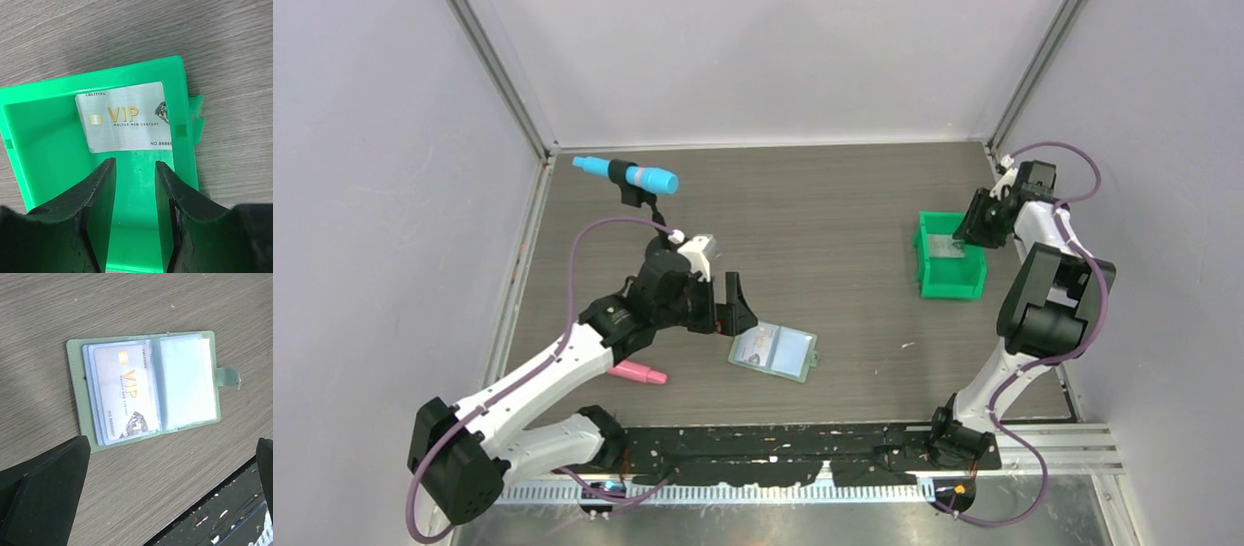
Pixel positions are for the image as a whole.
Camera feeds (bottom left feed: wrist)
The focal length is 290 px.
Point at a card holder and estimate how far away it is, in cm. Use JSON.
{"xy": [74, 360], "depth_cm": 25.6}
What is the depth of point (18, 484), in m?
0.085
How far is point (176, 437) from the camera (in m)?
0.321
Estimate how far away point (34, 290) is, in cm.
23.7
